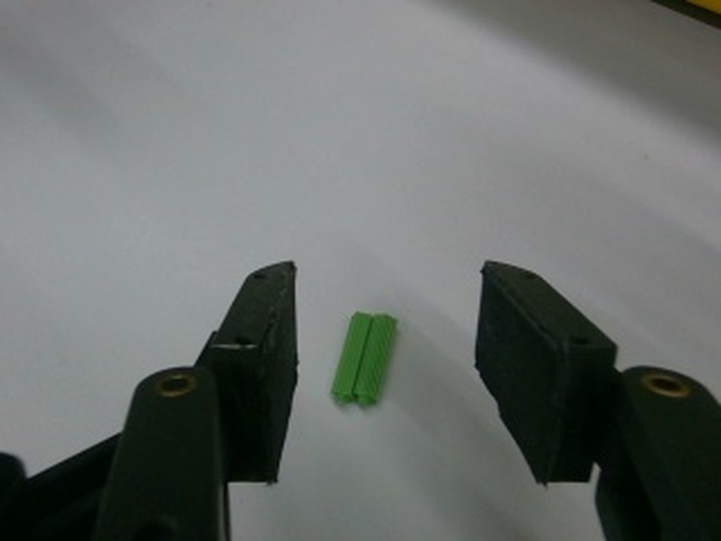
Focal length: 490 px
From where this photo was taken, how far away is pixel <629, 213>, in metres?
approx. 0.154 metres
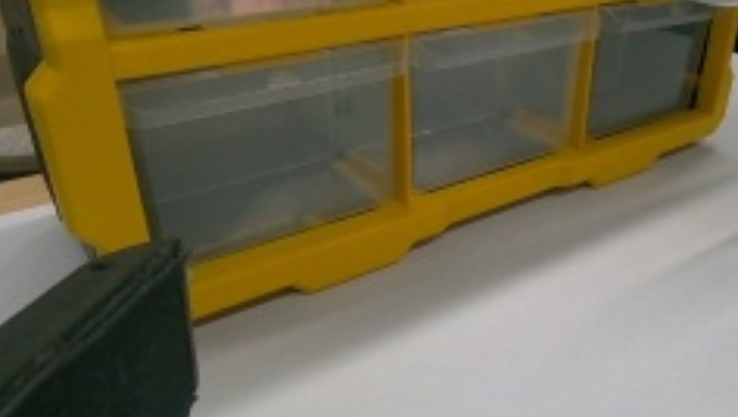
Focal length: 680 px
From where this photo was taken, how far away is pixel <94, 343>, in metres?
approx. 0.072 metres
